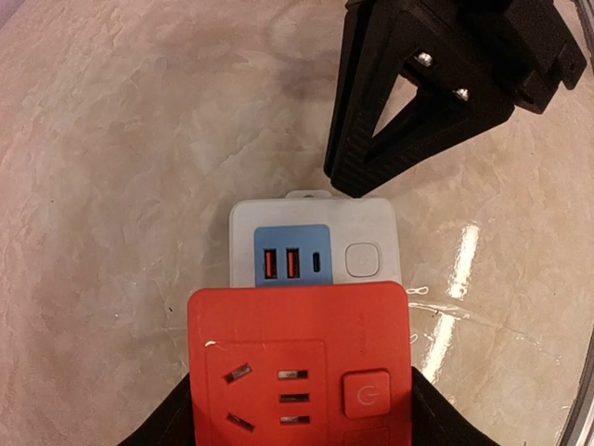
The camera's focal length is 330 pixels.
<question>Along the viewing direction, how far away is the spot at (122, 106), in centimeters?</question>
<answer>I'd estimate 20.5 cm.</answer>
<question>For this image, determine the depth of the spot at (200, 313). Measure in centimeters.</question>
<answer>I'd estimate 7.5 cm.</answer>
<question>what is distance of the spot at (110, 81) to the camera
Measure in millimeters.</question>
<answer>Its depth is about 212 mm.</answer>
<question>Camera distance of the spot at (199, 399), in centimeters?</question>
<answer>7.2 cm.</answer>
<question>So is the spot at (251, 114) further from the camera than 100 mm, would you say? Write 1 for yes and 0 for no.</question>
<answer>1</answer>
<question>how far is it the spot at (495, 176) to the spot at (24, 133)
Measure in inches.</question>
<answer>Straight line: 14.4 in.</answer>
